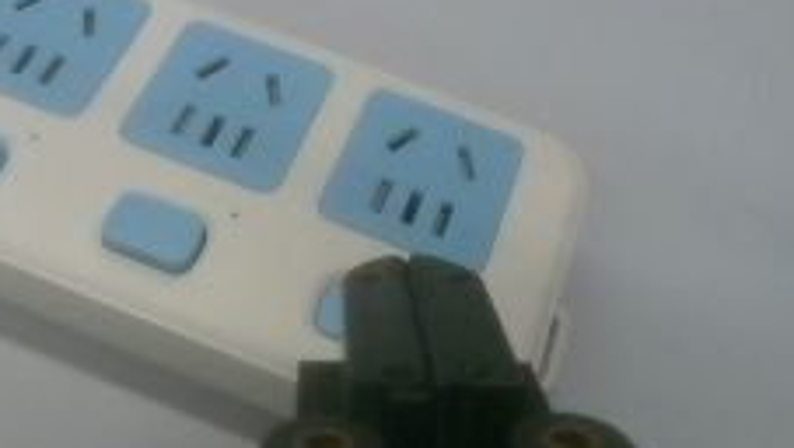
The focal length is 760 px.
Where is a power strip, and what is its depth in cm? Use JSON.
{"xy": [134, 162], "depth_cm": 14.4}
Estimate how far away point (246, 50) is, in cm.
15.8
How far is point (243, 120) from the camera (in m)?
0.151
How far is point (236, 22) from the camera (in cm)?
16.3
